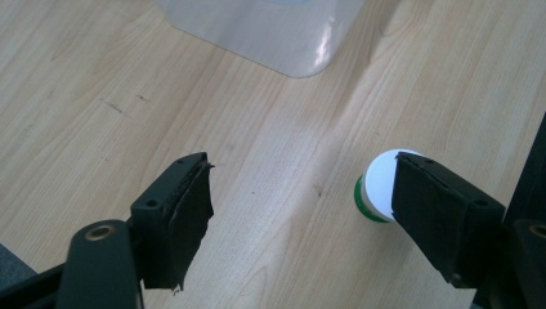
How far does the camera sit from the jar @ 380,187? 6.0 inches.
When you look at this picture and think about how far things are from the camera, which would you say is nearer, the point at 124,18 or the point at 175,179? The point at 175,179.
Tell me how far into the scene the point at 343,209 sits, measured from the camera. 8.0 inches.
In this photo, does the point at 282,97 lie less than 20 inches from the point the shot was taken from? Yes.
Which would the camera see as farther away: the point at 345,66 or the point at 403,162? The point at 345,66.
